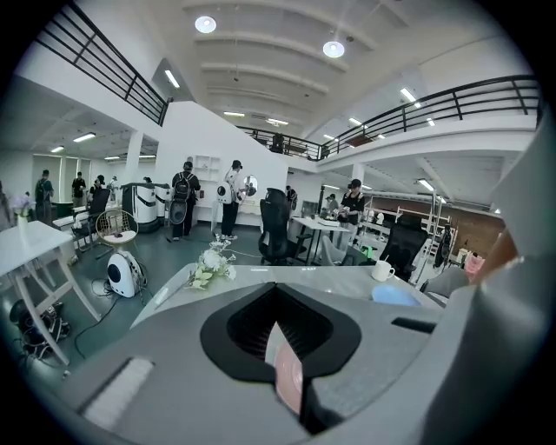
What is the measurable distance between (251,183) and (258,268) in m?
3.245

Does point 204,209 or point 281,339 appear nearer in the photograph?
point 281,339

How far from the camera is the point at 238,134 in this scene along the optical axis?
10.432 feet

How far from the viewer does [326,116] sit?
467.2cm

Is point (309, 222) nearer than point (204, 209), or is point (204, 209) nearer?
point (309, 222)

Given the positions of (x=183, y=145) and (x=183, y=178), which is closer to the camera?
(x=183, y=178)

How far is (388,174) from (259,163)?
4352 millimetres

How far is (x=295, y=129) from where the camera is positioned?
7.067 metres

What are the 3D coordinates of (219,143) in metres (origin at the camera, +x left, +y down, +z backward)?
(1.500, -2.031, -3.120)

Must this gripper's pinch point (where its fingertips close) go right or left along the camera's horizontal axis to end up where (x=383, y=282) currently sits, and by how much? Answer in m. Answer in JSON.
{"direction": "right", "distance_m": 0.587}

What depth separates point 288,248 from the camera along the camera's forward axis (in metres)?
1.492

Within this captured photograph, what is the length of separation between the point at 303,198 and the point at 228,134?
442.1cm

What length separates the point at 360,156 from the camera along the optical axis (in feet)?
9.771

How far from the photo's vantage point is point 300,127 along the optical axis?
6.837m

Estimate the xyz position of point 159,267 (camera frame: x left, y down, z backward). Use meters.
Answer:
(1.606, 0.684, -1.409)

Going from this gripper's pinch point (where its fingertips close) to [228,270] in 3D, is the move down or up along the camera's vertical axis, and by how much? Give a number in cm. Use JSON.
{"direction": "down", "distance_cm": 16.8}

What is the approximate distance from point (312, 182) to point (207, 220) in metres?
5.038

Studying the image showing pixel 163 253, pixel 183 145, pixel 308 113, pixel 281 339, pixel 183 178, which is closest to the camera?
pixel 281 339

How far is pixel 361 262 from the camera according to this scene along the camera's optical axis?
1364 mm

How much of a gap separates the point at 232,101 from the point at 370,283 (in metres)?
8.194

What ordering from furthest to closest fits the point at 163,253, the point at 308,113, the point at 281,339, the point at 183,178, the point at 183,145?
the point at 308,113 → the point at 183,145 → the point at 183,178 → the point at 163,253 → the point at 281,339

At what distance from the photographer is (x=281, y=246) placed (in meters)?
1.465

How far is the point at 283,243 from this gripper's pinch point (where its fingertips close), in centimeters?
138.0

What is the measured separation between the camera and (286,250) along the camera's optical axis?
1.463 m

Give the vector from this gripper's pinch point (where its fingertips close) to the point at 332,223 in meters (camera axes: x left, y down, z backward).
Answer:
(-0.869, 0.029, -1.778)

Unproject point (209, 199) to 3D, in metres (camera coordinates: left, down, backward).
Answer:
(1.803, -0.528, -3.404)

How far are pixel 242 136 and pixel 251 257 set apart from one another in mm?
3157
